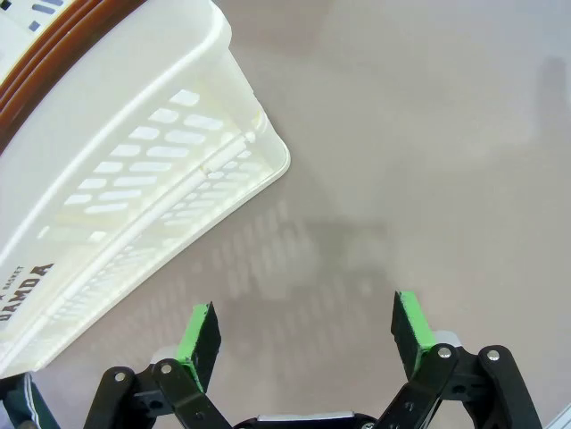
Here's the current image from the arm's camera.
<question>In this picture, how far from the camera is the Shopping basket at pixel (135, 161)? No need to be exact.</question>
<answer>The camera is separated from the Shopping basket at pixel (135, 161) by 0.12 m.</answer>
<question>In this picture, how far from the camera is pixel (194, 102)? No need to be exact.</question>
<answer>The camera is separated from pixel (194, 102) by 0.11 m.</answer>
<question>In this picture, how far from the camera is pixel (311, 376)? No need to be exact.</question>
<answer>The camera is separated from pixel (311, 376) by 0.24 m.</answer>
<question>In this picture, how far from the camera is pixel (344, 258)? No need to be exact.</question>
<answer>The camera is separated from pixel (344, 258) by 0.24 m.</answer>
